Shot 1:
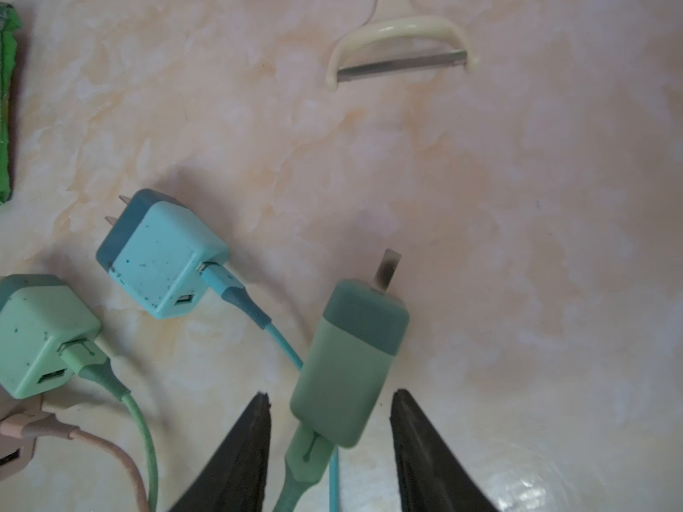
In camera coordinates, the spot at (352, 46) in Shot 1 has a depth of 13.0 centimetres.
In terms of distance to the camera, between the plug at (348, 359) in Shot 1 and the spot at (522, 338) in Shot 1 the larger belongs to the spot at (522, 338) in Shot 1.
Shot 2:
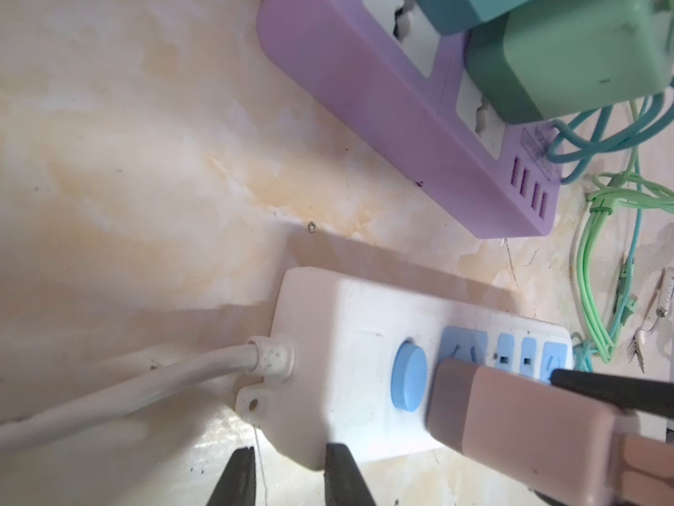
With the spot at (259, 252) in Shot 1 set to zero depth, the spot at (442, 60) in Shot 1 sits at -3.4 centimetres.
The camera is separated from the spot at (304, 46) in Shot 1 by 14.8 centimetres.
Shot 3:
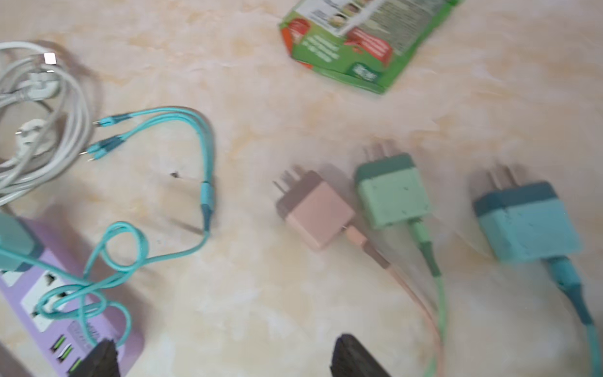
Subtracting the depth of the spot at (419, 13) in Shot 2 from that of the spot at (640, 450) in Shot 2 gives -2.0 centimetres.
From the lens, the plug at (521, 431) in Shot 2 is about 10.7 centimetres away.
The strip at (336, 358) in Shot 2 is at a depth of 9.7 centimetres.
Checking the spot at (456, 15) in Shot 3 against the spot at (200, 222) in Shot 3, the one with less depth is the spot at (200, 222) in Shot 3.
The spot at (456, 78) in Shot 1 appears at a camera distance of 13.4 centimetres.
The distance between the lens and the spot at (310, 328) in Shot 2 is 10.2 centimetres.
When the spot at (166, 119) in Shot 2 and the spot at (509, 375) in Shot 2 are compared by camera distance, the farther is the spot at (509, 375) in Shot 2.
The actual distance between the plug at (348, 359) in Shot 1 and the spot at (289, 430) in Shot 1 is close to 6.6 centimetres.
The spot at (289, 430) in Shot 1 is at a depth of 13.5 centimetres.
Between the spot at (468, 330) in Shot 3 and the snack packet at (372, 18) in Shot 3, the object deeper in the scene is the snack packet at (372, 18) in Shot 3.
